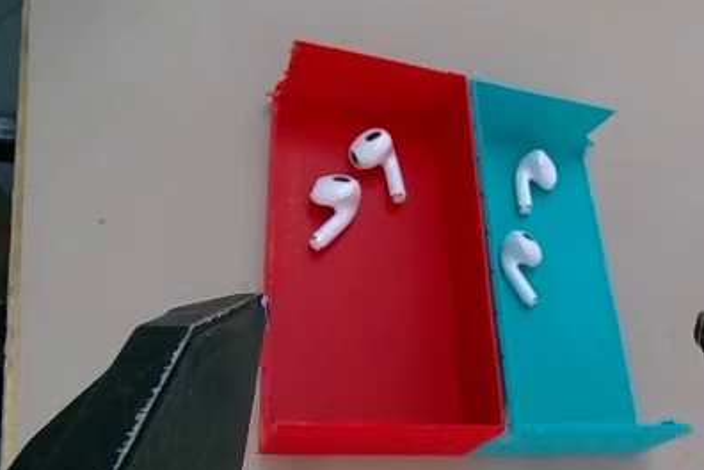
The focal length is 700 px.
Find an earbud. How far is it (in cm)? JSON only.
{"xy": [370, 152], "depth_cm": 28.4}
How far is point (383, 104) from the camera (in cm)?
30.0
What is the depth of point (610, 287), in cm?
31.4
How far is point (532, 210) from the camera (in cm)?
31.9
